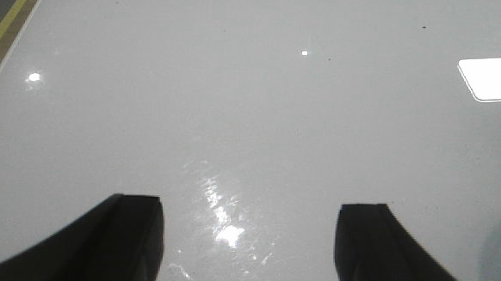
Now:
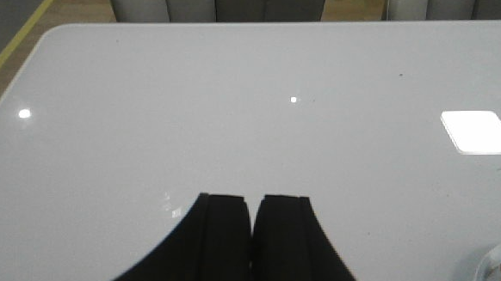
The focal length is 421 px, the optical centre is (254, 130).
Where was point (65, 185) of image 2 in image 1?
[73, 159]
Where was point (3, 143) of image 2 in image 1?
[5, 117]
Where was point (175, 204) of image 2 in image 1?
[187, 176]
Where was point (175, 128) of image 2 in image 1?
[183, 95]
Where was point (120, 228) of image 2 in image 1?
hidden
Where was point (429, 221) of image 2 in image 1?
[459, 186]
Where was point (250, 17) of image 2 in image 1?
out of view
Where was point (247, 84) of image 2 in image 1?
[258, 44]
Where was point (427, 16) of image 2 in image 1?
out of view
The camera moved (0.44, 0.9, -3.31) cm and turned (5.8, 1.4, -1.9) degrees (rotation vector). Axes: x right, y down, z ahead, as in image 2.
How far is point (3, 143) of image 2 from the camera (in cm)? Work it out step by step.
Match in image 1: (5, 117)
Lens distortion: small
Without the rotation = (5, 117) rotated by (-5.8, -1.4, 1.9) degrees = (-9, 151)
Shift in x = -9 - 3 = -12 px
Pixels from centre = -9 - 254 = -263 px
Depth = (focal length * move right - pixels from centre * move ahead) / shift = (421 * 0.44 - (-263) * (-3.31)) / (-12) = (185.24 - 870.53) / (-12) = -685.29 / (-12) = 57.1 cm
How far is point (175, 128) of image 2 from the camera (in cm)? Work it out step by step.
Match in image 1: (183, 95)
Lens distortion: small
Without the rotation = (183, 95) rotated by (-5.8, -1.4, 1.9) degrees = (173, 135)
Shift in y = 135 - 128 = 7 px, too small to triangulate
Depth by eye ~ 59.5 cm
